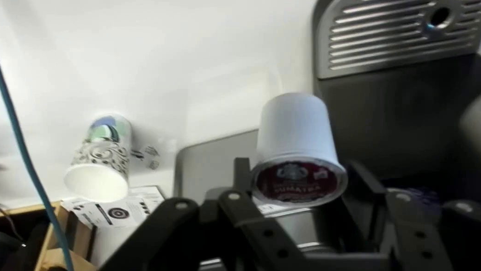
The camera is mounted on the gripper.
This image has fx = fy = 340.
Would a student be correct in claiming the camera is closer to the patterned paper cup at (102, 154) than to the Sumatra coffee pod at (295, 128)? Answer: No
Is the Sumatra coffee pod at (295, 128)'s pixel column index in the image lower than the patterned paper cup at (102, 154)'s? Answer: No
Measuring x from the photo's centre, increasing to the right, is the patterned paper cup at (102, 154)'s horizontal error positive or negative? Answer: Negative
